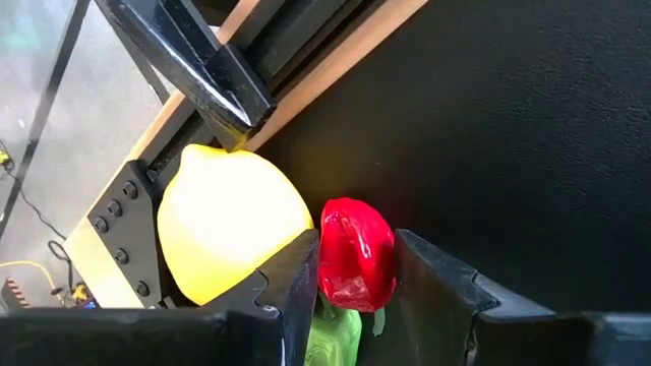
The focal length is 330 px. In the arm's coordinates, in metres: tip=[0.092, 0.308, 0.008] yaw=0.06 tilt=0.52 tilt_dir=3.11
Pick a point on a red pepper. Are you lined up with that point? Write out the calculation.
Red pepper: at (356, 258)
Going straight down, the gripper lands at: (359, 243)
Offset right in the image ≈ 0.001 m
Offset up in the image ≈ -0.004 m
Image right, in the arm's axes = (cos(yaw), sin(yaw)) = (cos(0.06), sin(0.06)) = (0.998, 0.060)
Image up, in the arm's axes = (-sin(yaw), cos(yaw)) = (-0.060, 0.998)
Move = offset right · image right + offset up · image up = 0.001 · (0.998, 0.060) + (-0.004) · (-0.060, 0.998) = (0.001, -0.004) m
Goal = tip + move = (0.092, 0.308) + (0.001, -0.004) = (0.093, 0.304) m
Length of the move = √(0.001² + (-0.004)²) = 0.004 m
Lined up (within 0.02 m)? 0.004 < 0.02, so yes
